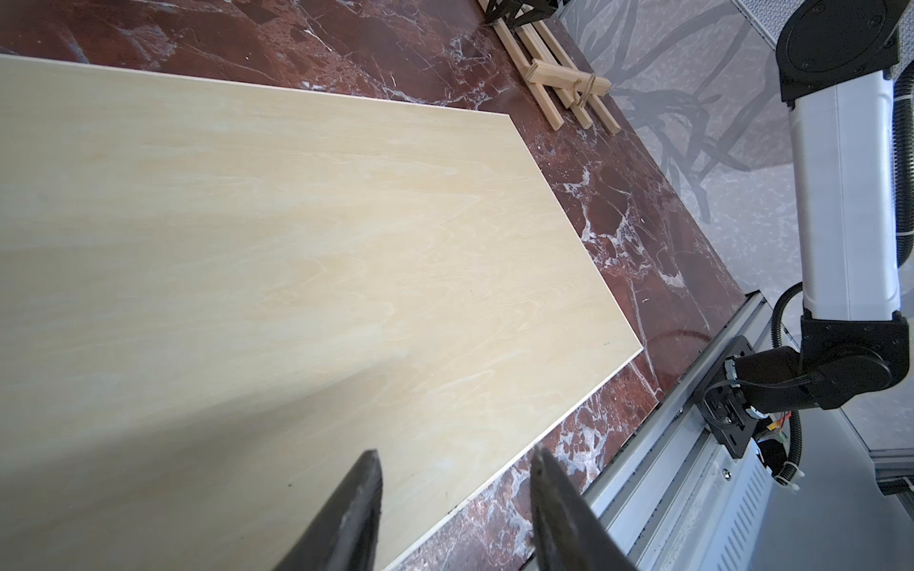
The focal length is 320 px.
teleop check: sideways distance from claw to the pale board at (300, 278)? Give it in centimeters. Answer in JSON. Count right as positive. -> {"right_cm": -9.2}
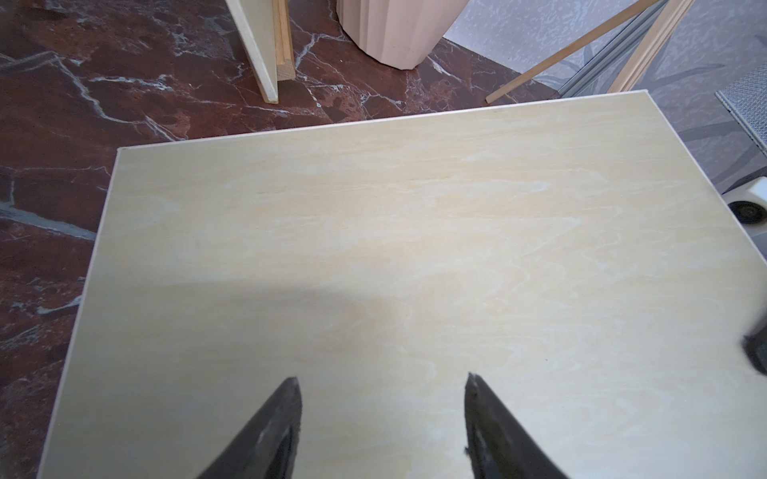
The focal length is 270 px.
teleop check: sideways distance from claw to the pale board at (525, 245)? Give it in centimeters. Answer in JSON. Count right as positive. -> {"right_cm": 10.0}
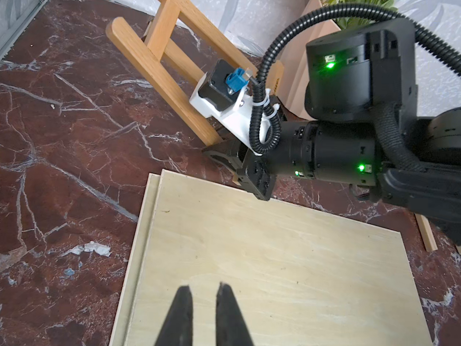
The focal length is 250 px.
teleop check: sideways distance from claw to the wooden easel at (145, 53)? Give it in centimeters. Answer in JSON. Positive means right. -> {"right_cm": -5.9}
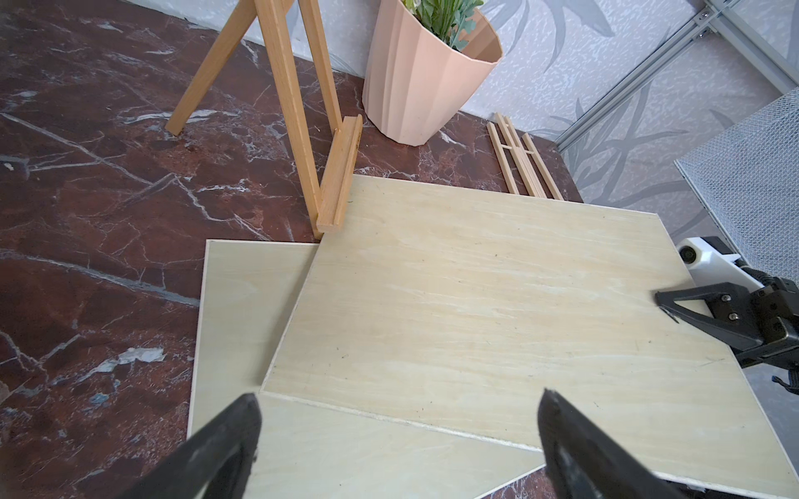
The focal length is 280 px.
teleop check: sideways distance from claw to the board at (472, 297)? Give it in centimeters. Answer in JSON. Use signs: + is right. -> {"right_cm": 8.3}
